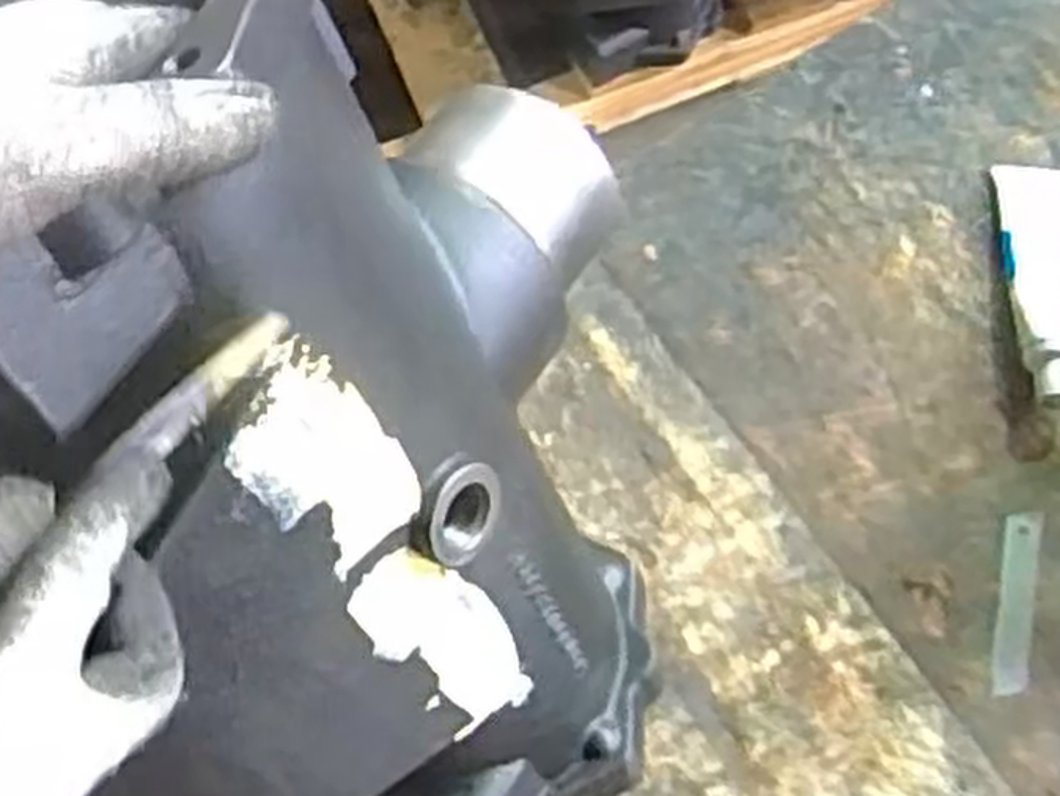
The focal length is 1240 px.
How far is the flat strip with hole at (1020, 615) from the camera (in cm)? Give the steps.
Edge pixels: (1023, 513), (1007, 697)
Actual size ≈ 10.1 cm
Size in pixels = √((1023 - 1007)² + (697 - 513)²) = 185 px
Distance = focal length × actual size / size in pixels = 1240 × 10.1 / 185 = 67.7 cm
